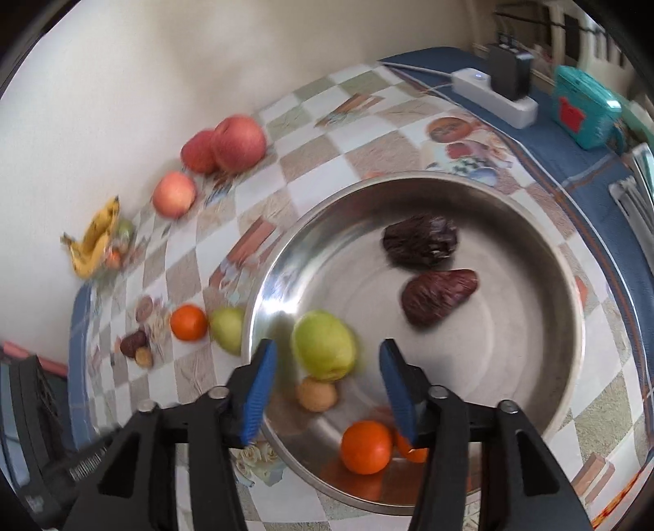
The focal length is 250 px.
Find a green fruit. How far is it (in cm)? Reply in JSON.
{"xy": [323, 343], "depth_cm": 14.3}
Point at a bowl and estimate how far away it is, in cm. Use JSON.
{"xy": [514, 342], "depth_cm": 13.0}
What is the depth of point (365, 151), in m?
0.224
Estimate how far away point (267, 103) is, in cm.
35.7
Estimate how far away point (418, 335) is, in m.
0.160
